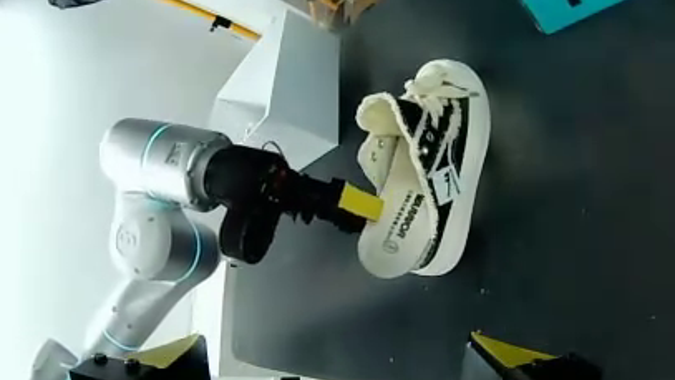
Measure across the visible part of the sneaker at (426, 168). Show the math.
Physical span ≈ 12.9 cm
Edges: (364, 169), (482, 168)
Span in pixels = √((482 − 364)² + (169 − 168)²) = 118 px
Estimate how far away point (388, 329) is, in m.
0.417
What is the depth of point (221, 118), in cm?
85.7
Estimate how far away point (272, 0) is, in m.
1.980
